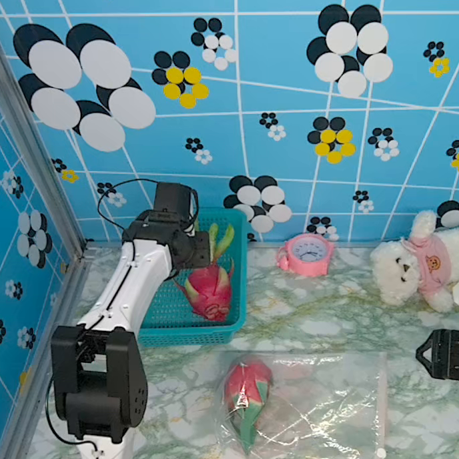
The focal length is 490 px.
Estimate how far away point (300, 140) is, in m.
1.051
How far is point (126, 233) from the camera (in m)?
0.708
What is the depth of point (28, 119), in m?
0.981
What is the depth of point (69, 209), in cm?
117.5
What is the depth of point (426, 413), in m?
0.951
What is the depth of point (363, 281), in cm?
115.6
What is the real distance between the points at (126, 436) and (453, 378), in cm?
41.5
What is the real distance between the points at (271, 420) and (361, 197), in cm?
57.0
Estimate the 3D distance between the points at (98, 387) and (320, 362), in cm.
49.9
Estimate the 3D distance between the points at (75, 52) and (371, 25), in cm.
54.0
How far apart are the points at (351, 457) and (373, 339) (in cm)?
30.8
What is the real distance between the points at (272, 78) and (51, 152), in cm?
50.7
